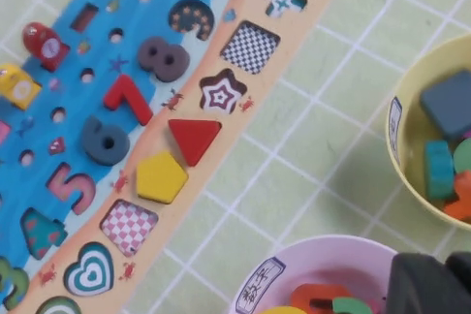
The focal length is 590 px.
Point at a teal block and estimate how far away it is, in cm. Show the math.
Pixel: (438, 171)
Edge pixels: (439, 141), (439, 199)
Apparent size = 199 - 141 = 58 px
Physical size ~ 3.4 cm
Depth = focal length * physical size / apparent size = 590 * 3.4 / 58 = 34.6 cm
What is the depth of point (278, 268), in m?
0.337
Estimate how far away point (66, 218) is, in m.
0.411
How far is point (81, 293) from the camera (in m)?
0.391
